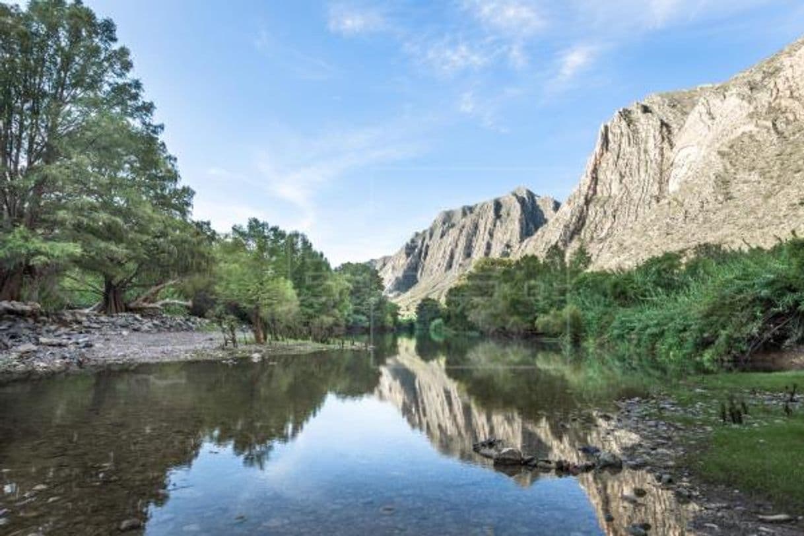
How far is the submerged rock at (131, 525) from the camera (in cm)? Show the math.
Endpoints: (118, 526), (142, 522)
Actual size ≈ 39.0 cm
Size in the image = √((142 − 118)² + (526 − 522)²) = 24 px
Focal length ≈ 500 px
Distance = focal length × actual size / size in the image = 500 × 39.0 / 24 = 812.5 cm
